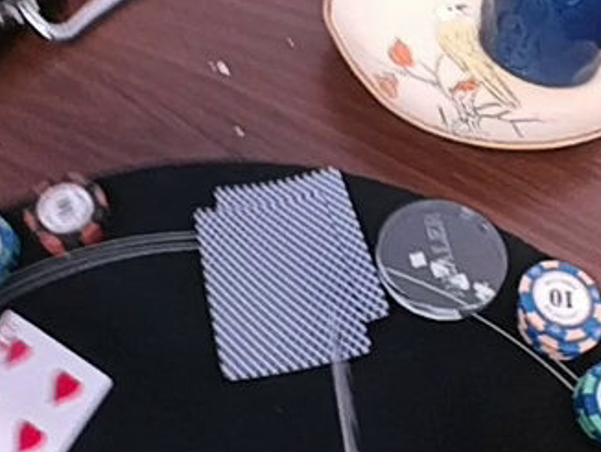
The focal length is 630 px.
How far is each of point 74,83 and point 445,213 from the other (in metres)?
0.231

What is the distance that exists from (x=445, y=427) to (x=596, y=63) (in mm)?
234

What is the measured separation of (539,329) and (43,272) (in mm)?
224

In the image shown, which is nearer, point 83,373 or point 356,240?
point 83,373

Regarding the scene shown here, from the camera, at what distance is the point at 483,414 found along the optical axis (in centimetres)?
23.9

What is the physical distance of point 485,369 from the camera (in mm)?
251

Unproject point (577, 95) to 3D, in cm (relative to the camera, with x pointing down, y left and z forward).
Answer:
(-8.1, -16.4, 34.4)

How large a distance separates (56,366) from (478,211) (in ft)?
0.697

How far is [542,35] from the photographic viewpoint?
31.8 centimetres

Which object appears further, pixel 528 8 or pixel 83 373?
pixel 528 8

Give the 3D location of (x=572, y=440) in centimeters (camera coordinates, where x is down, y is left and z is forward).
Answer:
(8.9, -11.2, 23.2)

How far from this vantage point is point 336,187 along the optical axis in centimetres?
30.3

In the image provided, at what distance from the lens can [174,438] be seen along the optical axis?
232 millimetres

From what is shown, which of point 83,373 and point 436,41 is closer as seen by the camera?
point 83,373

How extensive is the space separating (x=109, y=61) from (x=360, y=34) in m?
0.155

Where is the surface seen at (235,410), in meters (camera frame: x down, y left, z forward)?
(0.072, 0.027, 0.240)

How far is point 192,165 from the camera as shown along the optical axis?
0.315 m

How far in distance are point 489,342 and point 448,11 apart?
236mm

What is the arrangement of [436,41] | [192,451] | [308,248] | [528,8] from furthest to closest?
[436,41] > [528,8] > [308,248] > [192,451]

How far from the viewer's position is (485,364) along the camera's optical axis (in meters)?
0.253

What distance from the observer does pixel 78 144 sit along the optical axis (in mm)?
328

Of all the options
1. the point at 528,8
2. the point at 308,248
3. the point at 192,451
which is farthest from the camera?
the point at 528,8

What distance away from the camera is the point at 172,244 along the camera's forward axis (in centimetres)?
28.6
